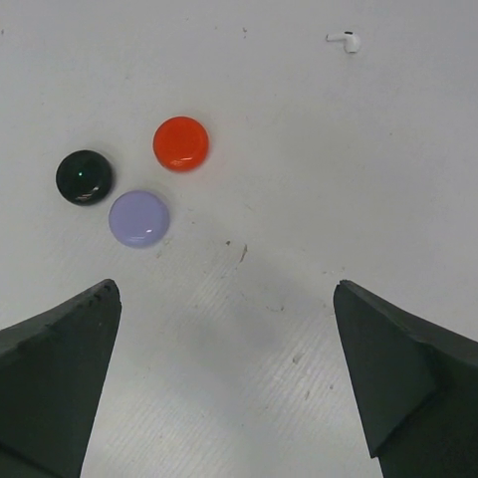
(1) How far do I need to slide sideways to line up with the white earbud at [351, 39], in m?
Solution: 0.11 m to the right
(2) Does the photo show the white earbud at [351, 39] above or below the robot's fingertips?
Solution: above
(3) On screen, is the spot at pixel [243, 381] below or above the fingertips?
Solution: below
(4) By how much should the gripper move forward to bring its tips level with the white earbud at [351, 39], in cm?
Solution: 29 cm
